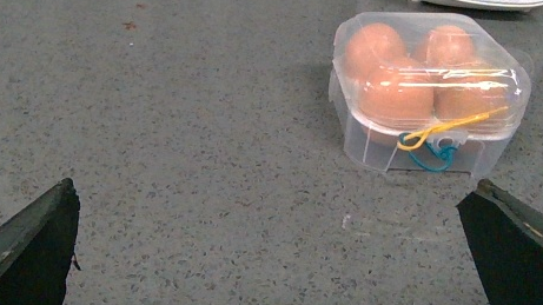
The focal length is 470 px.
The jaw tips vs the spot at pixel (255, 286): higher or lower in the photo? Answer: Higher
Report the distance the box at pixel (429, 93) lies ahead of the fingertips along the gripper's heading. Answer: Approx. 5.7 inches
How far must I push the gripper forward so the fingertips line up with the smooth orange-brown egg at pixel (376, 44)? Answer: Approx. 7.2 inches
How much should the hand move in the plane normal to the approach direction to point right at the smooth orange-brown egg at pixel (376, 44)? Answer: 3.2 inches right, 1.7 inches down
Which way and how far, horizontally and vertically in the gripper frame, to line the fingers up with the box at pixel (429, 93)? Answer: 4.0 inches right, 2.2 inches down
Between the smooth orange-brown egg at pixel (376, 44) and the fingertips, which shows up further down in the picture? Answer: The fingertips
